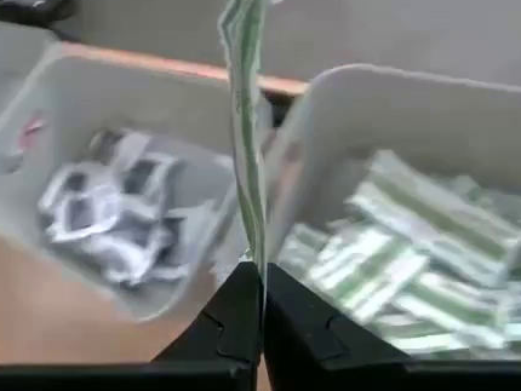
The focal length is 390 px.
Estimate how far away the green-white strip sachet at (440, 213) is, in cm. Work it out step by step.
True size ≈ 3.2 cm
Edge pixels: (422, 247), (453, 192)
Apparent size = √((453 − 422)² + (247 − 192)²) = 63 px
Depth = focal length × true size / apparent size = 390 × 3.2 / 63 = 19.8 cm
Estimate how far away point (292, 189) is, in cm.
22.6
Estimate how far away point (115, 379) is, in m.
0.035
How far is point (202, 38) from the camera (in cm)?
159.4
